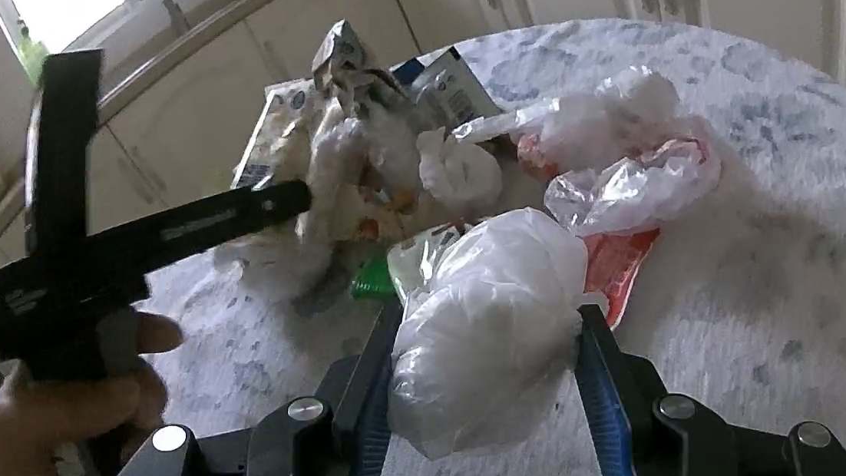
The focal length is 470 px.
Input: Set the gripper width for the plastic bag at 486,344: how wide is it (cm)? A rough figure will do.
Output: ~4 centimetres.
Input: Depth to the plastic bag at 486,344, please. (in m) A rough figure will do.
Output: ~0.10 metres.
